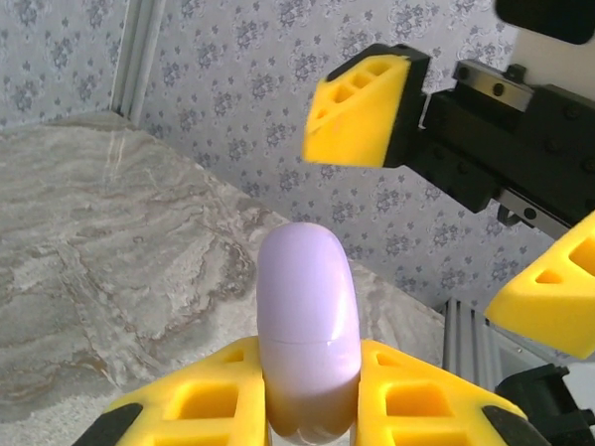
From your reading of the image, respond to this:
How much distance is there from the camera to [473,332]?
0.65 meters

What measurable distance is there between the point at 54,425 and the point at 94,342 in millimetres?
80

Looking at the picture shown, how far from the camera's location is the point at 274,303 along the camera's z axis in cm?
7.3

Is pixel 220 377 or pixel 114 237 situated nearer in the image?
pixel 220 377

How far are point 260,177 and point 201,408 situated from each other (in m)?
0.69

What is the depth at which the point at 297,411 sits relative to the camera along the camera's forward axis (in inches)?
2.78

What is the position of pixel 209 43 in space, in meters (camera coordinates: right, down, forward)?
(-0.156, -0.317, 0.683)

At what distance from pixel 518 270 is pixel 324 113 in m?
0.61

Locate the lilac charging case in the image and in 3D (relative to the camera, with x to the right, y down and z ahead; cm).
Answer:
[310, 328], at (0.2, 1.9, 7.0)

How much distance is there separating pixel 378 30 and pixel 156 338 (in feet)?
1.71

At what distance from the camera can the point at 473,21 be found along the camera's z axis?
21.17 inches

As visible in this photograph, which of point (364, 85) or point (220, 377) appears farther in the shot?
point (364, 85)

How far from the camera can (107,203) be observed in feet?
1.74

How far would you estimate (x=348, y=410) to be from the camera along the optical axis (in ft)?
0.24

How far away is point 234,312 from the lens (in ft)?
1.55

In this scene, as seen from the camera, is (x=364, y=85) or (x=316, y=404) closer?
(x=316, y=404)

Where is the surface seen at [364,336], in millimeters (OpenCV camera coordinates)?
(91, 155, 533)

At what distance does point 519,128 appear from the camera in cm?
16.5
